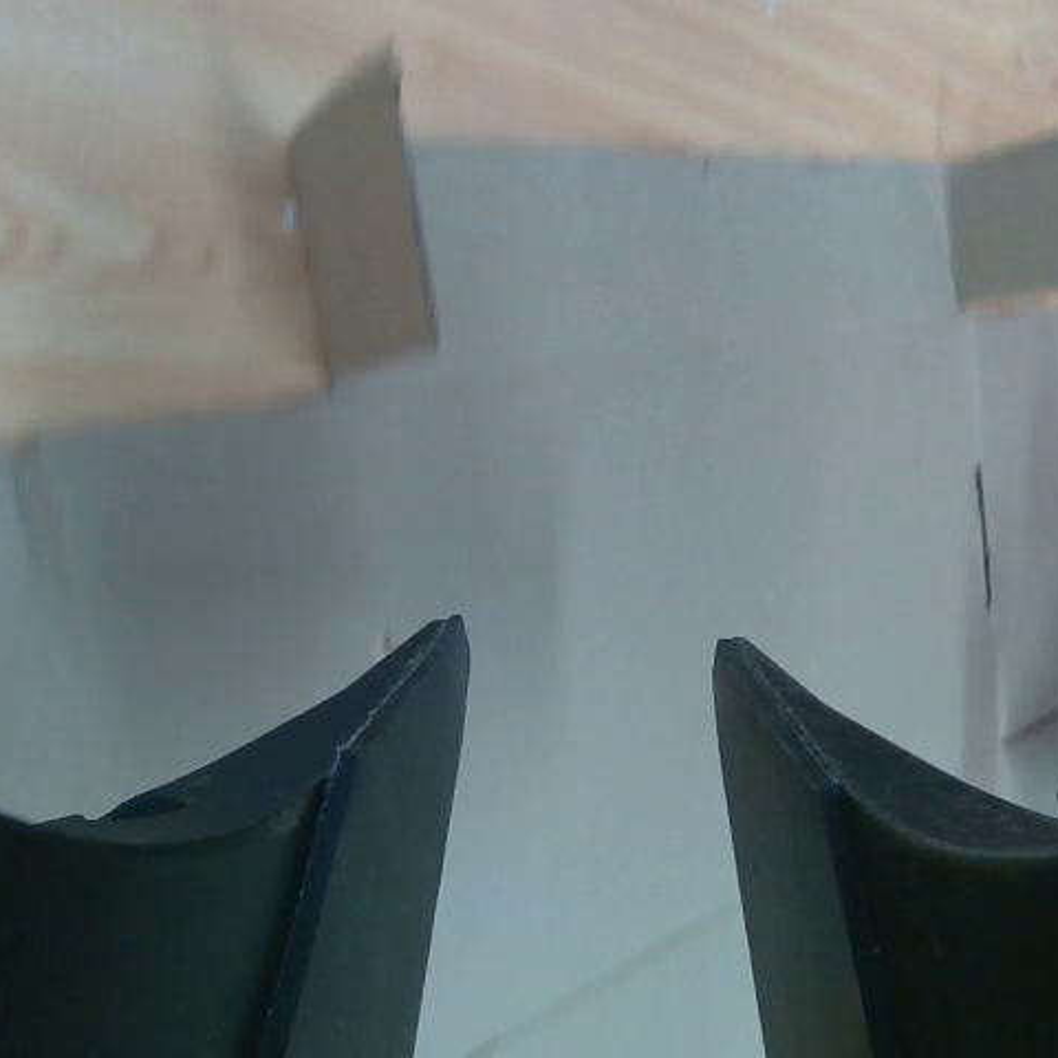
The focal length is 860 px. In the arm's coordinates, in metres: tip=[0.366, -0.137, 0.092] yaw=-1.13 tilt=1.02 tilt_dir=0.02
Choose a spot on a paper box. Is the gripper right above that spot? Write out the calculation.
Paper box: pixel (668, 419)
Spot straight below the gripper: (411, 612)
Offset right in the picture ~ 0.080 m
Offset up in the picture ~ 0.057 m
Picture right, in the arm's axes = (cos(yaw), sin(yaw)) = (cos(-1.13), sin(-1.13)) = (0.427, -0.904)
Picture up, in the arm's axes = (-sin(yaw), cos(yaw)) = (0.904, 0.427)
Move = offset right * picture right + offset up * picture up = 0.080 * (0.427, -0.904) + 0.057 * (0.904, 0.427) = (0.086, -0.048) m
Goal = tip + move = (0.366, -0.137) + (0.086, -0.048) = (0.452, -0.185) m
Distance to move = sqrt(0.086**2 + (-0.048)**2) = 0.098 m
Lined up (within 0.02 m)? 0.098 >= 0.02, so no
